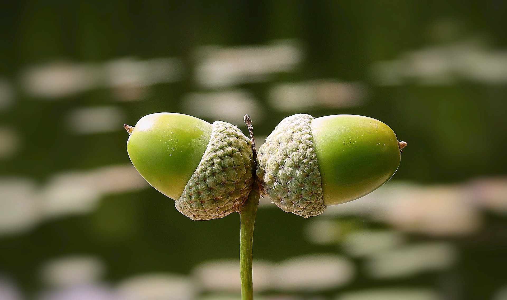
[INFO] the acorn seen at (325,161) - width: 0.016m
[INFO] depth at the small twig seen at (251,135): 0.076m
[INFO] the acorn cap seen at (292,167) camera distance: 0.067m
